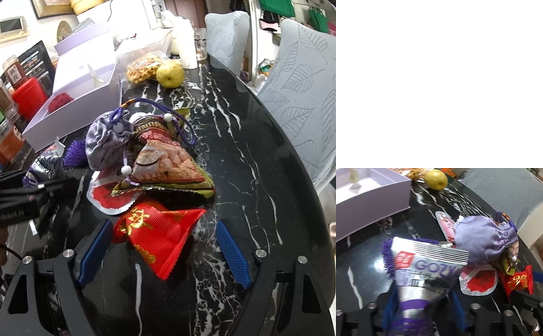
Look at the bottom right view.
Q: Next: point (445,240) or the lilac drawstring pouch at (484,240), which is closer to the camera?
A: the lilac drawstring pouch at (484,240)
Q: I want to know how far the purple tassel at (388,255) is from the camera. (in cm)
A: 13.7 cm
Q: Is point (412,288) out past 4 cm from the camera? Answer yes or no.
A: yes
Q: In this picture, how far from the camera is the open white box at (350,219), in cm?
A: 12.3 cm
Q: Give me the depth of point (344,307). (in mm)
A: 86 mm
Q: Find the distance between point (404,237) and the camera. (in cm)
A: 16.2 cm
